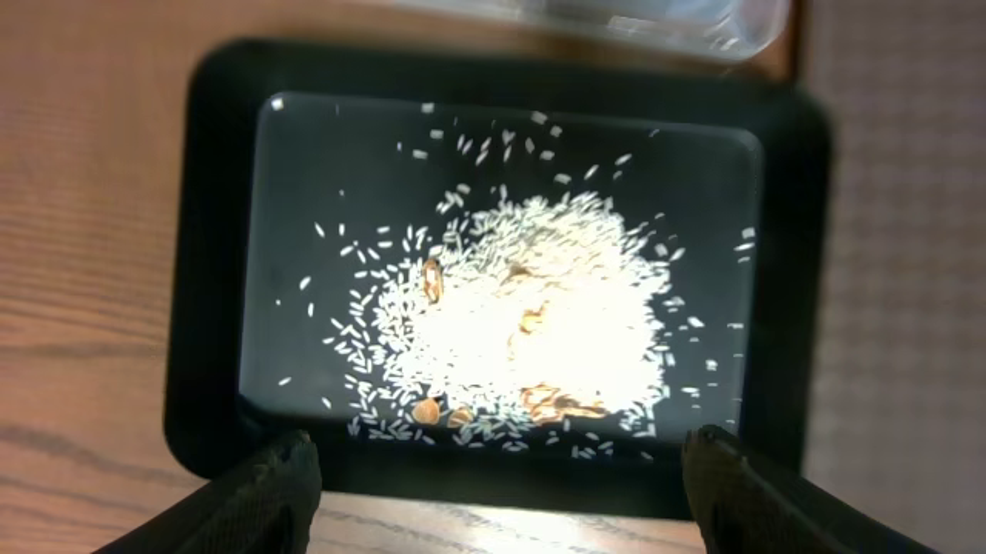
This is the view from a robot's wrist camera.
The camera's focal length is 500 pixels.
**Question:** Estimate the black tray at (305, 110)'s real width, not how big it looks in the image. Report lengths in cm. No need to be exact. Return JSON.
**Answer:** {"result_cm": 27}

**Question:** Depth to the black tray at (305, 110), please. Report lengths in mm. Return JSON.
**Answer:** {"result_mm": 243}

